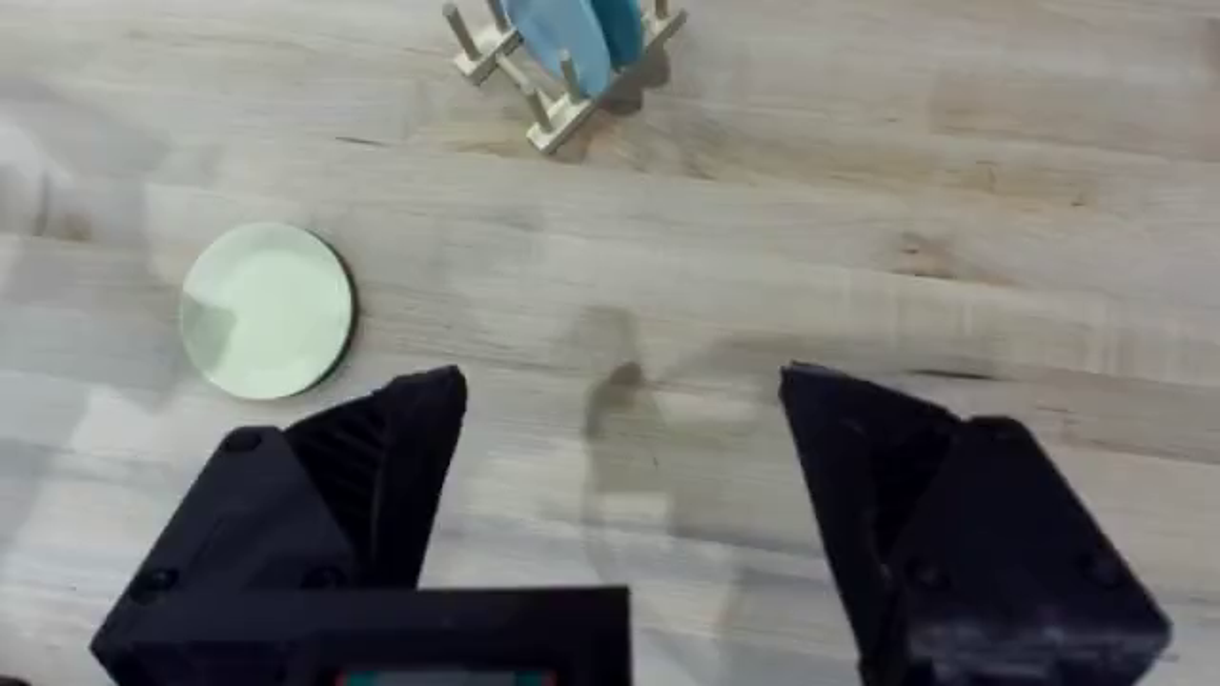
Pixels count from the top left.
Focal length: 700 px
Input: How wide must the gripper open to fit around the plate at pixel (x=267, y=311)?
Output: 123 millimetres.
